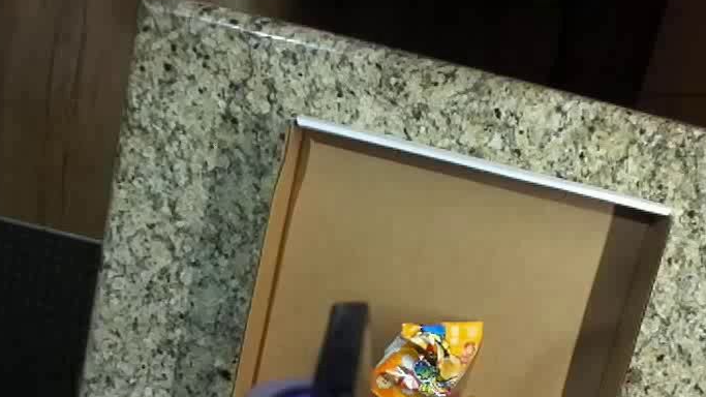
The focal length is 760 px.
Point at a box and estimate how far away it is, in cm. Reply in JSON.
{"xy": [427, 232], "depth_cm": 66.8}
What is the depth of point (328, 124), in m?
0.626
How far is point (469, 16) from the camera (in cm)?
145.4
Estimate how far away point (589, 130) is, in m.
0.642
